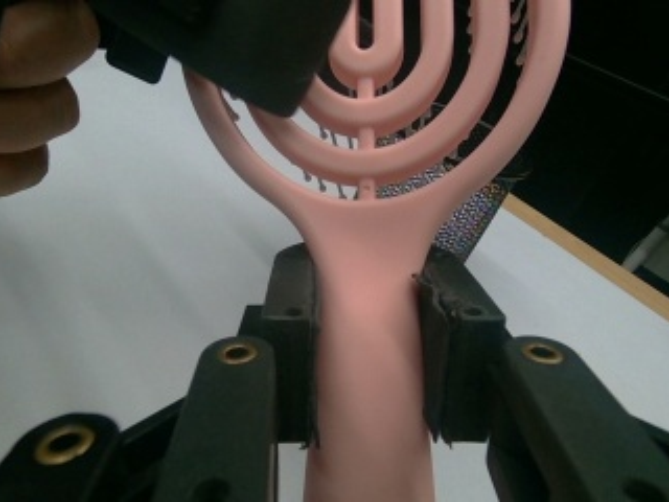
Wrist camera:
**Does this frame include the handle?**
yes

